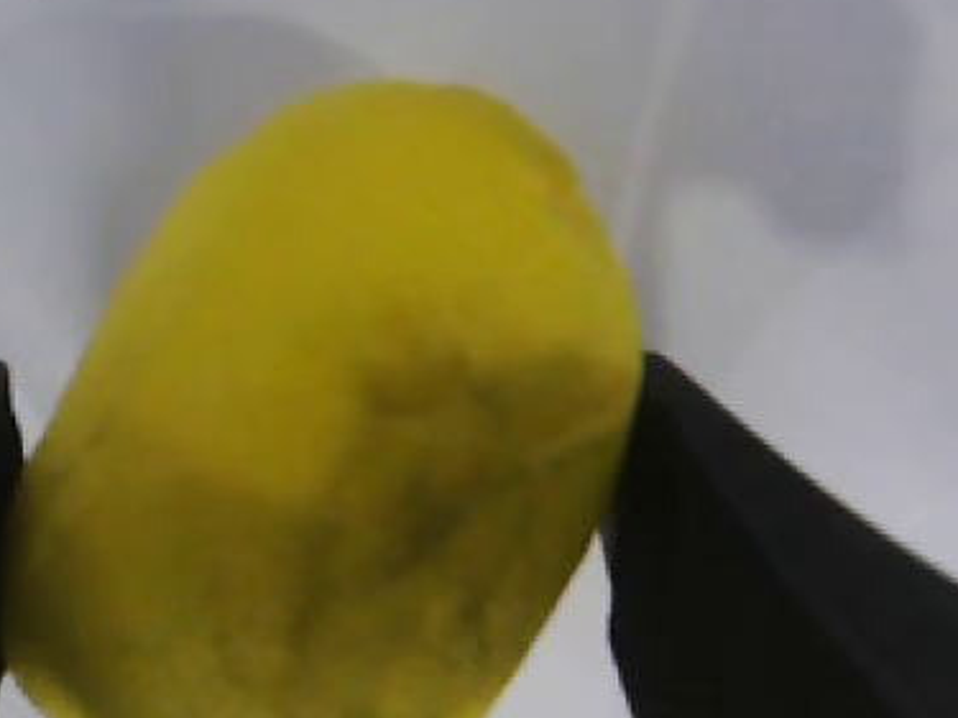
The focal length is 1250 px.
Tell me the distance from the camera to the lemon @ (330, 445). A rough figure will do. Tell me briefly. The lemon @ (330, 445) sits about 4 inches away.
